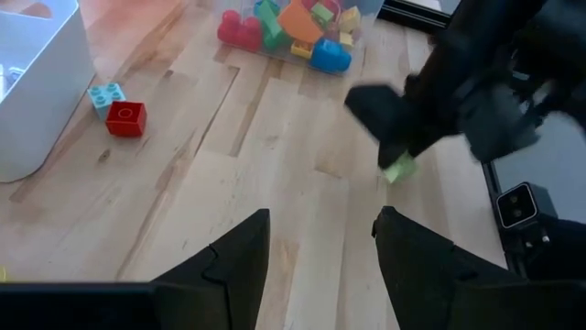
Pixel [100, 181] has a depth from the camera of 28.6 centimetres.
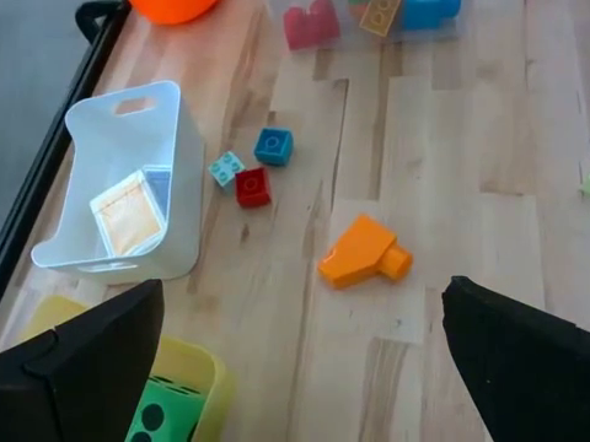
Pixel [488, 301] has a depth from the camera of 9.1 centimetres.
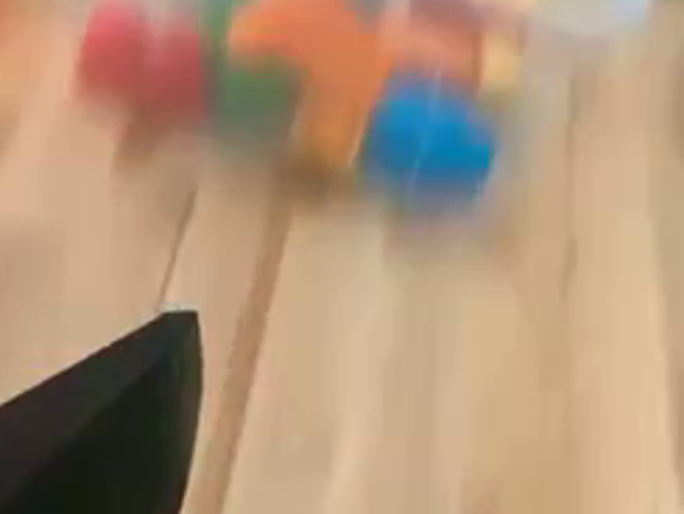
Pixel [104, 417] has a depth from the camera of 8.0 centimetres.
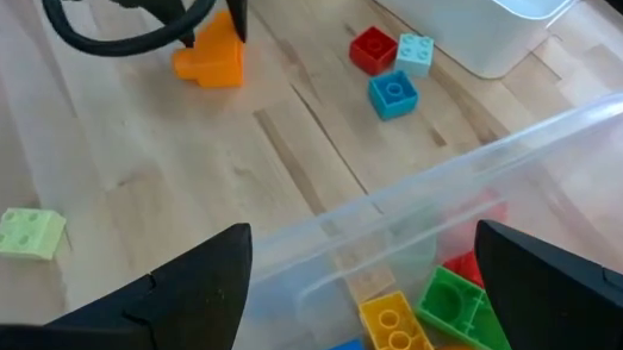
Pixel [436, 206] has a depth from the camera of 30.3 centimetres.
